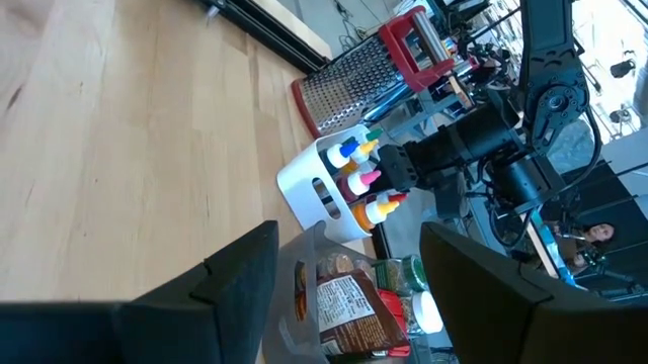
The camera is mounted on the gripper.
depth to the white label at column 342, row 303: 31 centimetres
required vertical TCP shift to the white label at column 342, row 303, wrist frame: down 16 centimetres
